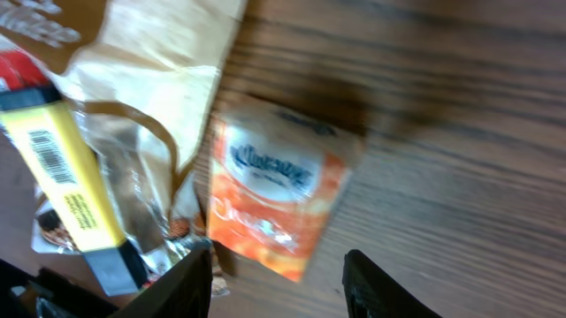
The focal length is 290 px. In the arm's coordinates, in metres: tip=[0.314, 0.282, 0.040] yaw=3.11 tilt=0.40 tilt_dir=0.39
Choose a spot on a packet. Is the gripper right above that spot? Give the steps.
Packet: pixel (286, 157)
Going straight down, the gripper lands at: (298, 222)
Gap right in the picture ≈ -0.006 m
Gap up in the picture ≈ 0.028 m
Picture right, in the arm's axes = (cos(yaw), sin(yaw)) = (cos(3.11), sin(3.11)) = (-1.000, 0.032)
Picture up, in the arm's axes = (-sin(yaw), cos(yaw)) = (-0.032, -1.000)
Move = gap right × picture right + gap up × picture up = -0.006 × (-1.000, 0.032) + 0.028 × (-0.032, -1.000) = (0.005, -0.028) m
New position = tip + move = (0.314, 0.282) + (0.005, -0.028) = (0.319, 0.254) m
Distance to move = √(0.005² + (-0.028)²) = 0.028 m
Lined up (within 0.02 m)? 0.028 ≥ 0.02, so no
